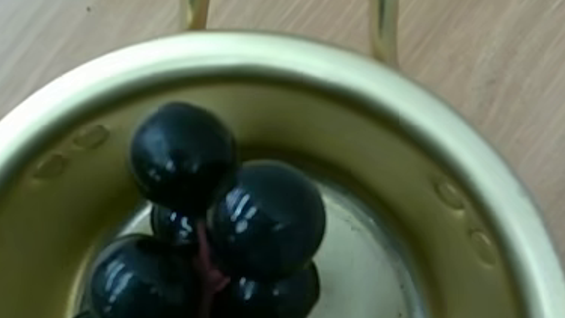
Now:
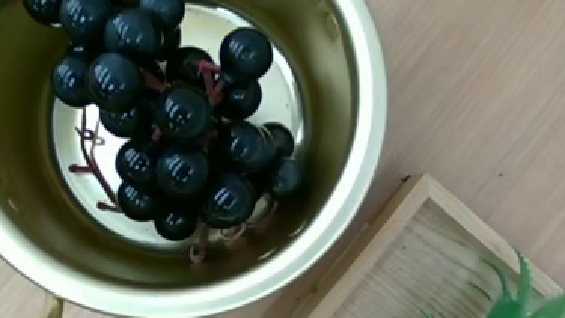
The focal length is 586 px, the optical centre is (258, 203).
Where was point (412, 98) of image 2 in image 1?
out of view
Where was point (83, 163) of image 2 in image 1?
out of view
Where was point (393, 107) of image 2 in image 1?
out of view
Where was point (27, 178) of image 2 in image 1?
out of view
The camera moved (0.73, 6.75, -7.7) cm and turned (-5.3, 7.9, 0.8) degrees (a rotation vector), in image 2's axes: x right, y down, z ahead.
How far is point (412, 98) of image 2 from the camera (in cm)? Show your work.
In image 1: out of view, so can't triangulate
Depth ≈ 29.3 cm
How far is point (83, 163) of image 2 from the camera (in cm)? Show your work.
In image 1: out of view, so can't triangulate
Depth ≈ 28.0 cm
